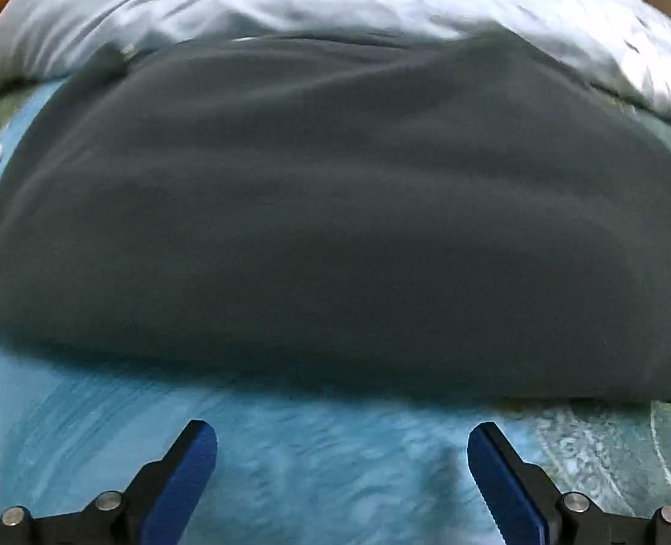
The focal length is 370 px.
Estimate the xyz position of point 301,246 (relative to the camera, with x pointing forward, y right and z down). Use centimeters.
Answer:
(12.2, -1.1, -0.9)

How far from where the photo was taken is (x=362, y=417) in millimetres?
125

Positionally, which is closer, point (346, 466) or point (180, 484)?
point (180, 484)

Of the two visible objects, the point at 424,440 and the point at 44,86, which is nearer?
the point at 424,440

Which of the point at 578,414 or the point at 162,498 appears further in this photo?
the point at 578,414

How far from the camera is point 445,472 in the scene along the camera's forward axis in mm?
116

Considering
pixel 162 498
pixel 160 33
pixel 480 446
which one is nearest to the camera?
pixel 162 498

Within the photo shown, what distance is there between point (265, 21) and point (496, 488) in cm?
37.5

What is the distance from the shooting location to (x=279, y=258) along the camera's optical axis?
12.1 centimetres

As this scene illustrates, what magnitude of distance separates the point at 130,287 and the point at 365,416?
0.317ft

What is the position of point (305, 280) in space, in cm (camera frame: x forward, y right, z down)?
(12.0, -1.0, 0.2)

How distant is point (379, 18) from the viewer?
0.931 feet

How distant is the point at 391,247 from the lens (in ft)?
0.40

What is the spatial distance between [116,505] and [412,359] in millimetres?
95

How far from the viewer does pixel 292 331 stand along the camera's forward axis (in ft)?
0.39

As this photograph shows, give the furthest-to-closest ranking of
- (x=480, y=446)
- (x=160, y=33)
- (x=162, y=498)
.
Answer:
(x=160, y=33) → (x=480, y=446) → (x=162, y=498)

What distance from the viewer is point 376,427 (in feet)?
0.41

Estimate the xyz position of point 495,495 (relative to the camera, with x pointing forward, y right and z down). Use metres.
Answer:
(0.083, 0.045, 0.061)

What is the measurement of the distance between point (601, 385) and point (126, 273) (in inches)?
7.27

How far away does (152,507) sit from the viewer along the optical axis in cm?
6.1

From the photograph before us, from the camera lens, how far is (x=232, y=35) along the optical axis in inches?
11.53

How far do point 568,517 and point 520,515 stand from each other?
1.3 centimetres
